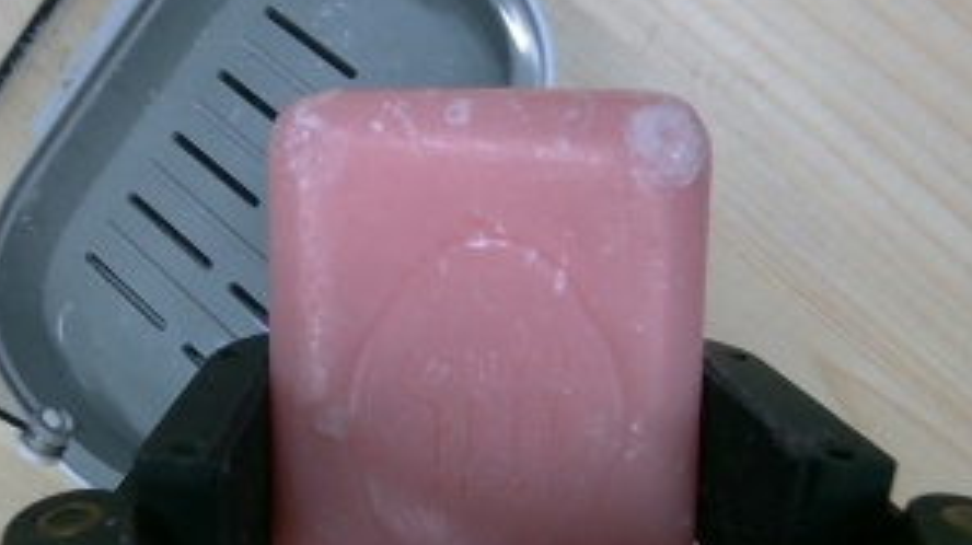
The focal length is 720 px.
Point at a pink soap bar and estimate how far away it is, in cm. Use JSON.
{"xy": [487, 215], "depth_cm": 7.8}
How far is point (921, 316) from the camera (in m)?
0.189
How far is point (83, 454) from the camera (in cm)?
14.4
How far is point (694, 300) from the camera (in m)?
0.080
